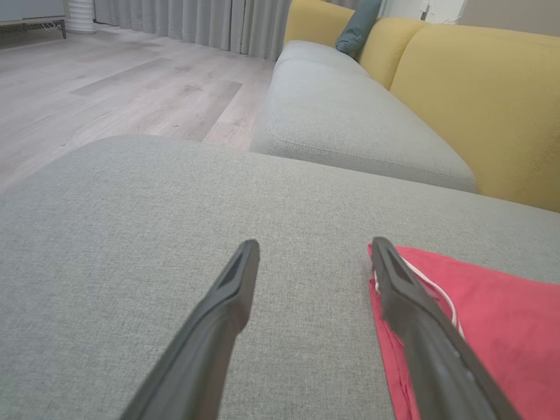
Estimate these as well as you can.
the surface at (255, 363) range from camera	185 mm.
the surface at (234, 325)-the surface at (485, 82) closer to camera	The surface at (234, 325).
viewer distance to the surface at (511, 232)	353 mm.
nearer of the surface at (466, 173) and the surface at (19, 131)	The surface at (466, 173).
the surface at (255, 363) / the surface at (147, 235) distance	150 mm.
measured depth of the surface at (147, 235)	265 mm.
